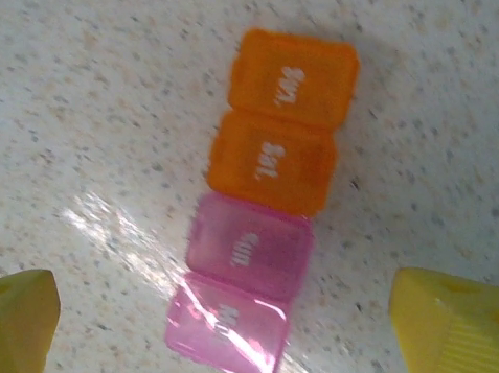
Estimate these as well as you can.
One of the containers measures 3 cm across.
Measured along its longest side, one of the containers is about 4 cm.
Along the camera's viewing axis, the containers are 14 cm out.
